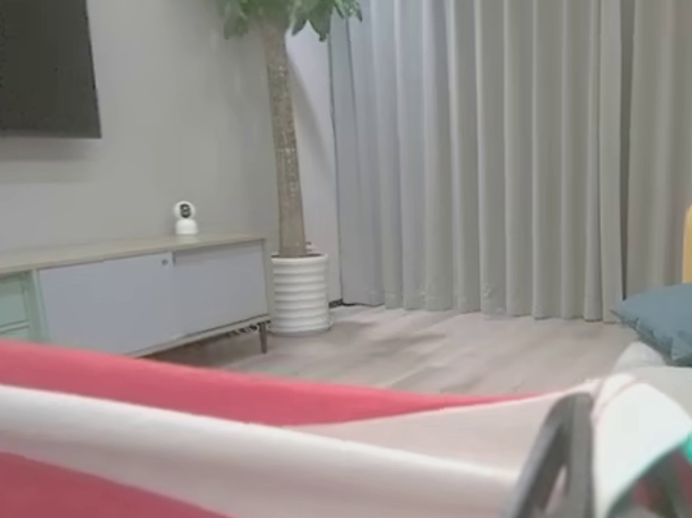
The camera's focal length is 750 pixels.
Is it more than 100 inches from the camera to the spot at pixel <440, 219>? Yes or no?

yes

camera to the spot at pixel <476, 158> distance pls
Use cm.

403.3 centimetres

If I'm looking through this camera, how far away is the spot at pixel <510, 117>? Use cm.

390.0 centimetres

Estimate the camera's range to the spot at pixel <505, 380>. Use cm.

271.5 centimetres

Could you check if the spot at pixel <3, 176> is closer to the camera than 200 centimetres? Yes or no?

no

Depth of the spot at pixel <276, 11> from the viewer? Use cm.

375.0 centimetres

